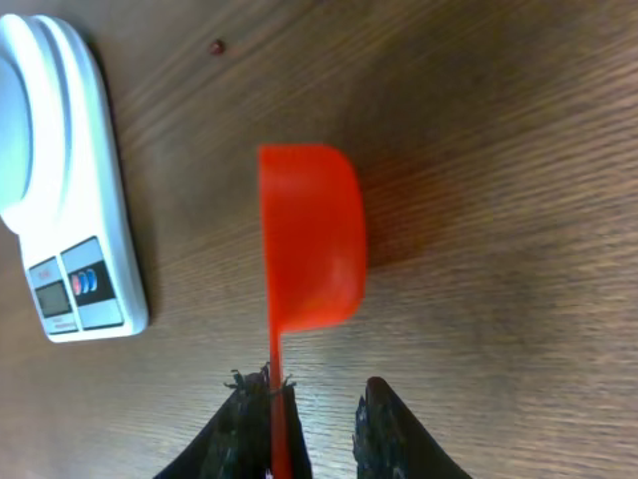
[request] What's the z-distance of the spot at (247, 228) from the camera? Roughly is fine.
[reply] 20 centimeters
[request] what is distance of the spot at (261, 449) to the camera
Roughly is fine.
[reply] 8 centimeters
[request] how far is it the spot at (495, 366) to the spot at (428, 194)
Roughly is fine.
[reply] 6 centimeters
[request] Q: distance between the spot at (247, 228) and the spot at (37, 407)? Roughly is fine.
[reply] 38 centimeters
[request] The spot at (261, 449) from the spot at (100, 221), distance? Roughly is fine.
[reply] 21 centimeters
